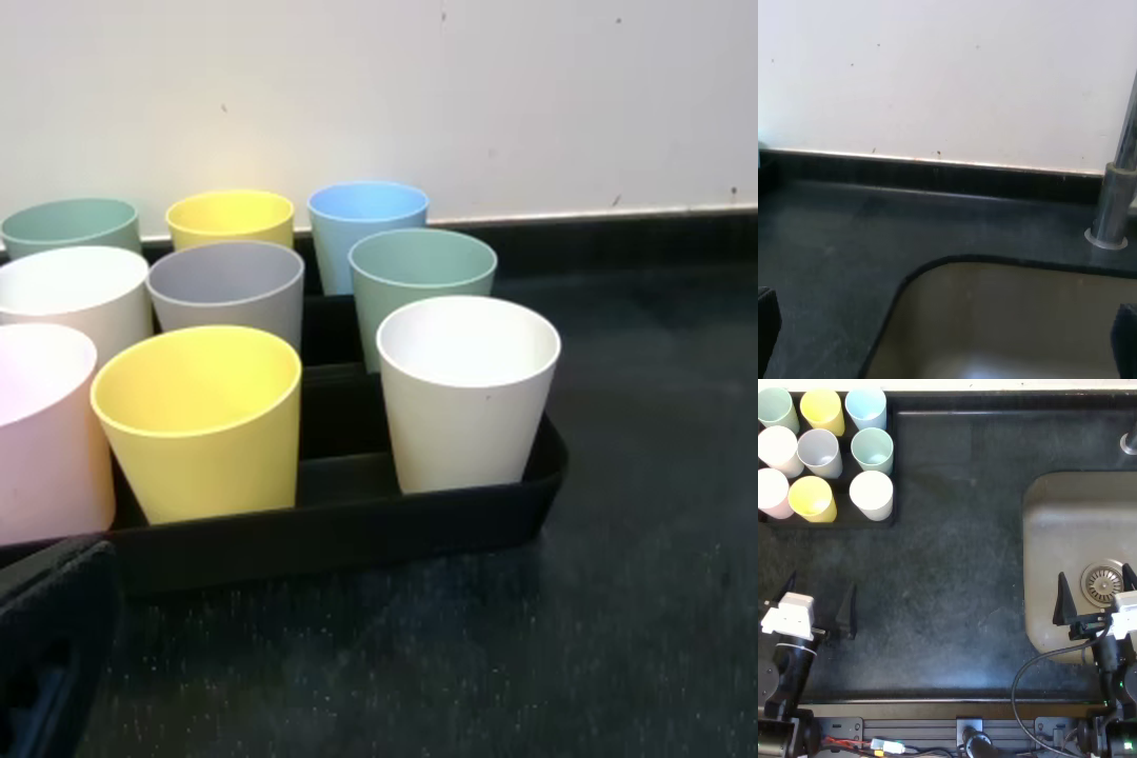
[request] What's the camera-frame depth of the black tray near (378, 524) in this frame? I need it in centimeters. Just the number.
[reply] 27.6
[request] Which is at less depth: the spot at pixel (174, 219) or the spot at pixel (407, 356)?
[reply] spot at pixel (407, 356)
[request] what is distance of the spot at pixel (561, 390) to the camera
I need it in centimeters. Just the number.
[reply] 40.4
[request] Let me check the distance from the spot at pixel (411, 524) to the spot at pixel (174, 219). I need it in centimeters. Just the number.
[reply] 24.2
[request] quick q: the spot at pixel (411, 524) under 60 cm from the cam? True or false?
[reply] True.
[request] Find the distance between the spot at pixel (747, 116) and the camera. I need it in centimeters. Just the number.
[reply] 49.3
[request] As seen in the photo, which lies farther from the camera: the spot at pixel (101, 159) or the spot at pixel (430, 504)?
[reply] spot at pixel (101, 159)
